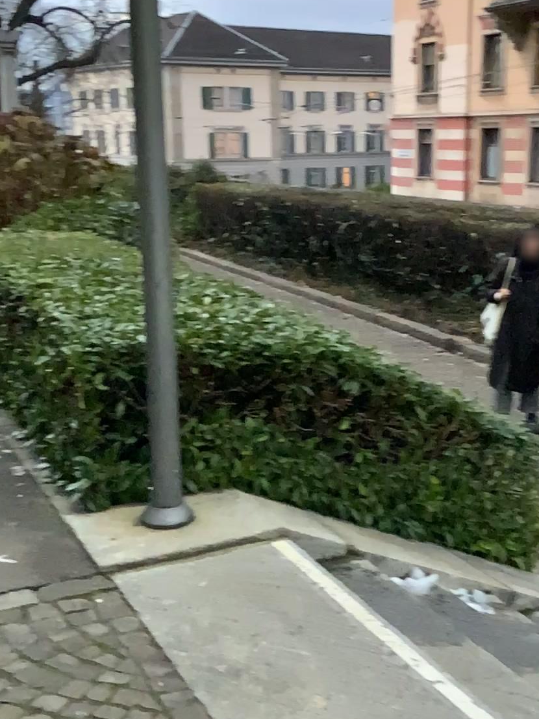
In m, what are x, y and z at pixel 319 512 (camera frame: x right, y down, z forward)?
(0.22, 0.68, 4.57)

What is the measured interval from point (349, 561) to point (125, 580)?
92cm

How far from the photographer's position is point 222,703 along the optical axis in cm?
289

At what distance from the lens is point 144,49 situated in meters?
3.70

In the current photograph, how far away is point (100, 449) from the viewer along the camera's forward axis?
14.9 feet

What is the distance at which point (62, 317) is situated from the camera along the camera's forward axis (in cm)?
476

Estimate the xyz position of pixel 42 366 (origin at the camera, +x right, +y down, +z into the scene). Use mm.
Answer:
(-1007, 32, 4694)

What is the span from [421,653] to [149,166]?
76.4 inches

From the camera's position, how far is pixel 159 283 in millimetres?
3923

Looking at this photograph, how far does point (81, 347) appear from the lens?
4.49 m

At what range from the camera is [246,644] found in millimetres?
3215

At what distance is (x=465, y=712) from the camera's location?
2774mm

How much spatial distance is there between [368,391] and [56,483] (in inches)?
57.1

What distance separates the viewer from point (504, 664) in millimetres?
3415

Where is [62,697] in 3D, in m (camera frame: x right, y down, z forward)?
(-0.58, 0.94, 2.92)
